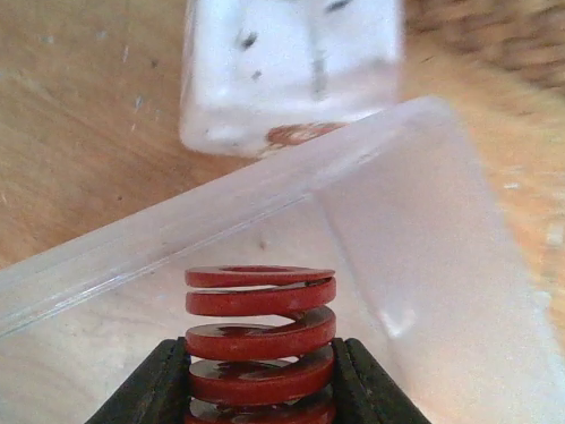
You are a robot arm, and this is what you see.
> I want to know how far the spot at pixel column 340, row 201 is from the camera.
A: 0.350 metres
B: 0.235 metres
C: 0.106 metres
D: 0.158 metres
D
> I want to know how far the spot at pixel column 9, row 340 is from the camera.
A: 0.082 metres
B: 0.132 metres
B
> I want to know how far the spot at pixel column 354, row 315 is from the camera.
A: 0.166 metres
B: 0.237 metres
A
